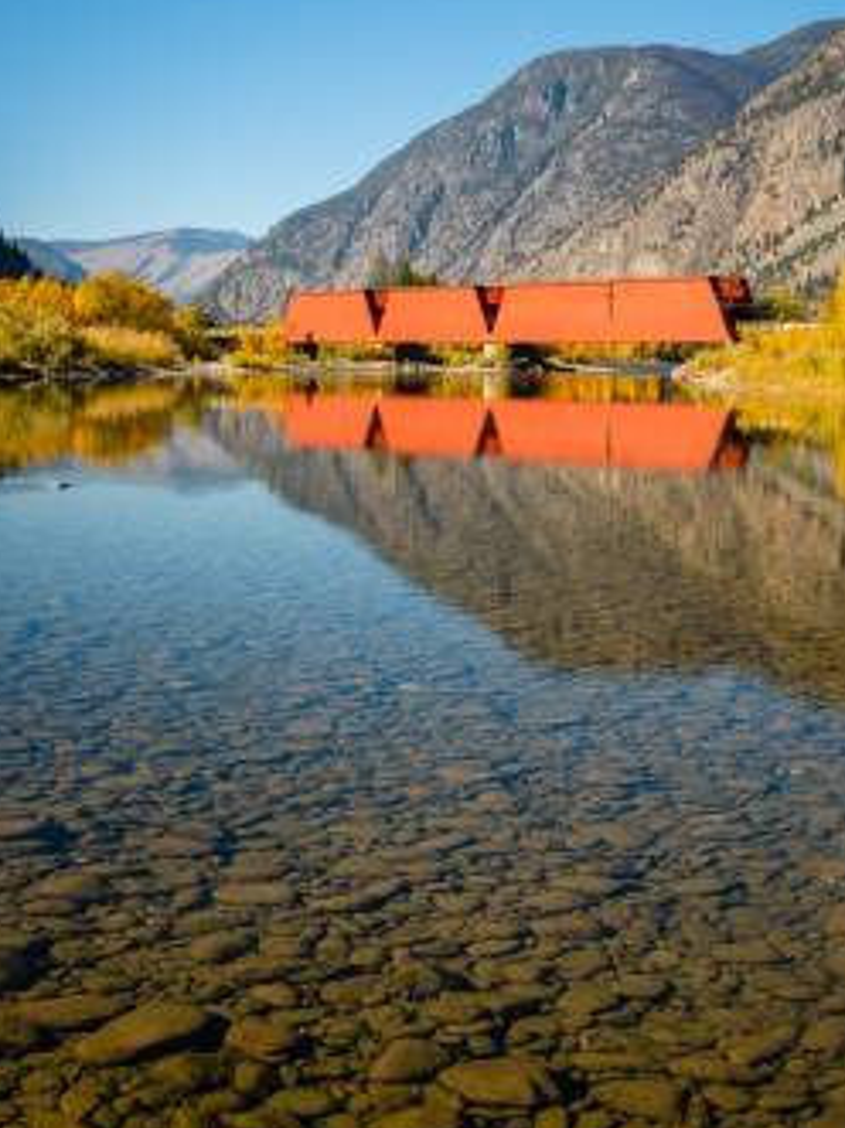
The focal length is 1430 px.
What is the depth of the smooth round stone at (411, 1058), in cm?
610.9
